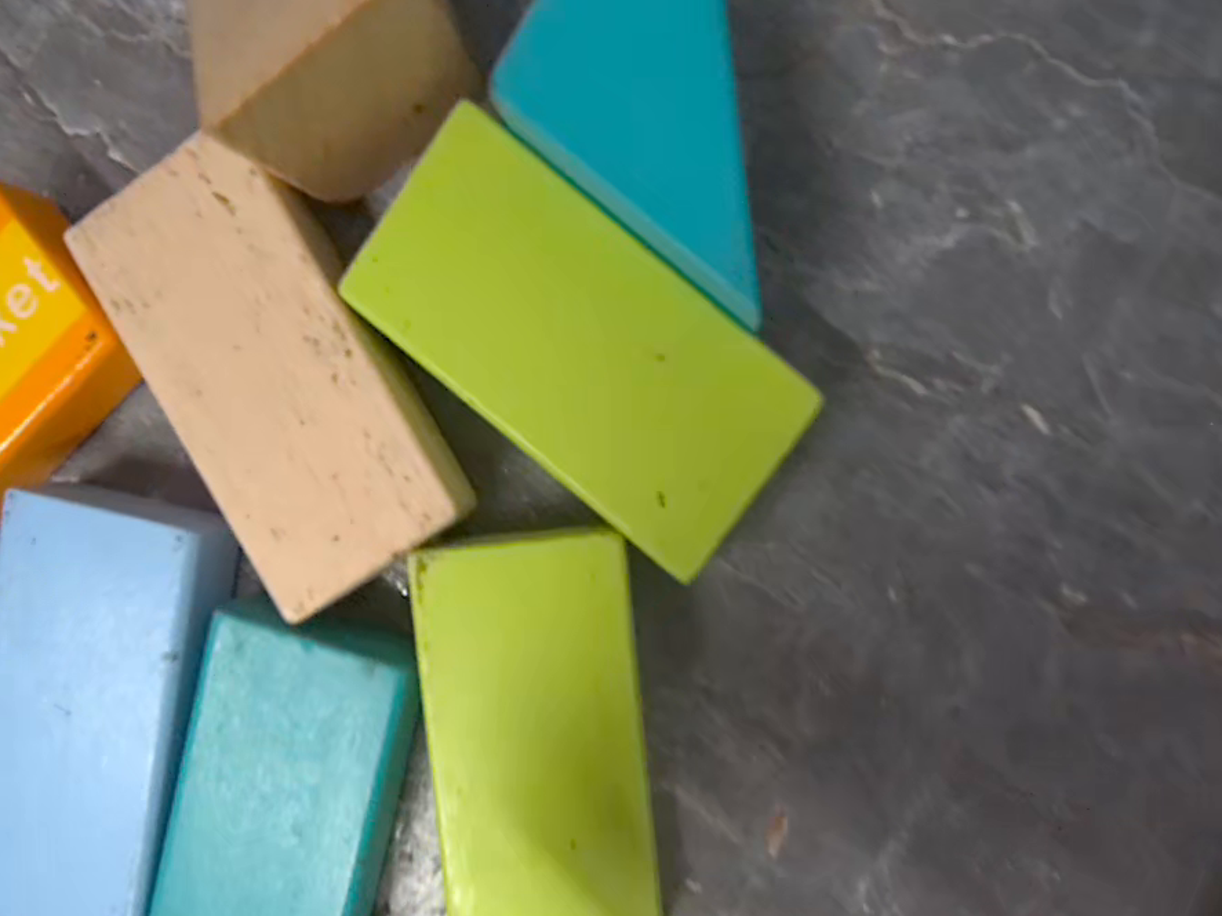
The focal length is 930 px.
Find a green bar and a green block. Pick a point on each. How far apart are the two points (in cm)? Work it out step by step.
Green bar: at (516, 606), depth: about 12.6 cm
Green block: at (508, 284), depth: about 12.2 cm
Difference in the image plane: about 4.0 cm
Depth difference = 12.6 - 12.2 = 0.4 cm
Distance = sqrt(difference in the image plane^2 + depth difference^2) = sqrt(4.0^2 + 0.4^2) = 4.0 cm
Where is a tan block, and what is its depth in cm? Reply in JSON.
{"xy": [333, 65], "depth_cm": 10.4}
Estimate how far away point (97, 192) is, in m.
0.141
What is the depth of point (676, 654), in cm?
14.0
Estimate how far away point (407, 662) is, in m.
0.131
